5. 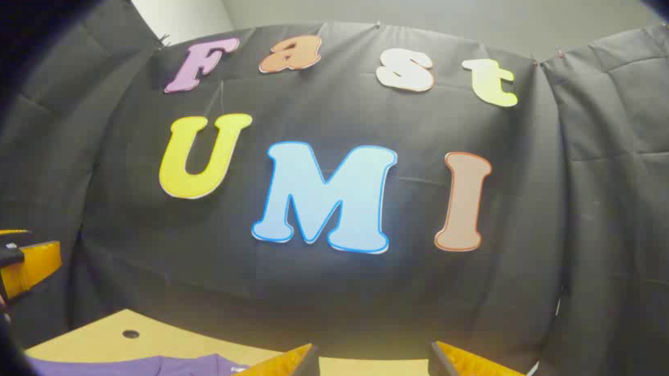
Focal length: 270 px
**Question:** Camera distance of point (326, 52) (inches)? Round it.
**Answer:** 32

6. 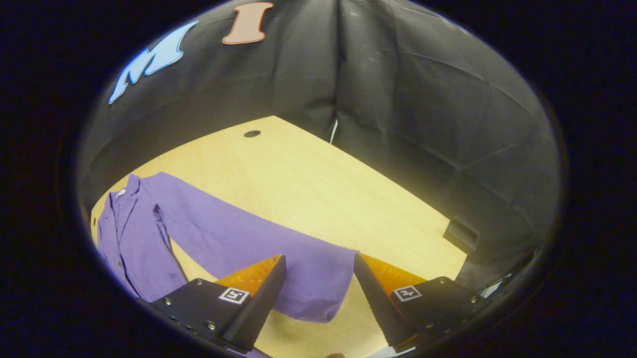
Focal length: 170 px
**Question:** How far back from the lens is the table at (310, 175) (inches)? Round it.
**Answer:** 13

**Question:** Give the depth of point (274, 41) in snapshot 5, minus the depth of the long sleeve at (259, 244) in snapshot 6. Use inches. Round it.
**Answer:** 26

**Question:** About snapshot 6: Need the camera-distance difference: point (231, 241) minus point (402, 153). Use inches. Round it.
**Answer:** -13

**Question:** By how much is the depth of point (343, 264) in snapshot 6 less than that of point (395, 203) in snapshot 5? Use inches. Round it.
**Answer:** 19

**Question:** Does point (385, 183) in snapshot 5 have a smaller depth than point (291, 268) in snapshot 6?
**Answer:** no

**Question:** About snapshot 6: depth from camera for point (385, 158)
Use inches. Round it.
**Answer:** 23

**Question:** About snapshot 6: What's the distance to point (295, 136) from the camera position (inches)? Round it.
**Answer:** 18

